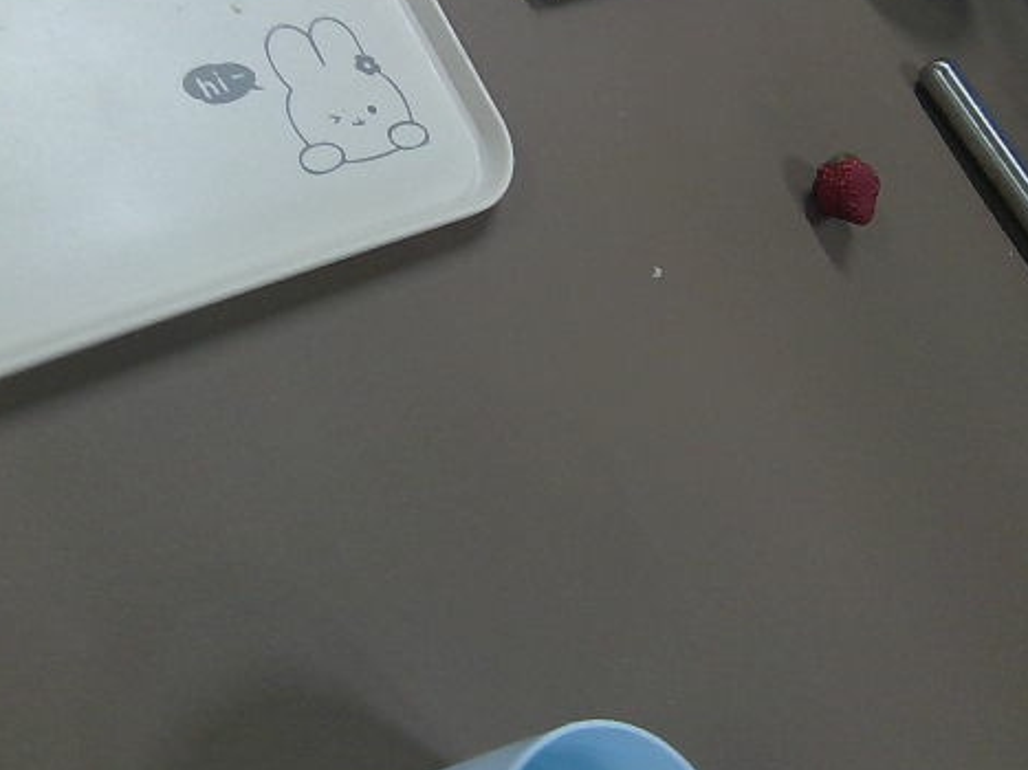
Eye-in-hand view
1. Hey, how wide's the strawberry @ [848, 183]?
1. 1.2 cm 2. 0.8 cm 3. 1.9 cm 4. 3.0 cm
4.
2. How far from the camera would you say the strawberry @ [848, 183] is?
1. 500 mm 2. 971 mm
1.
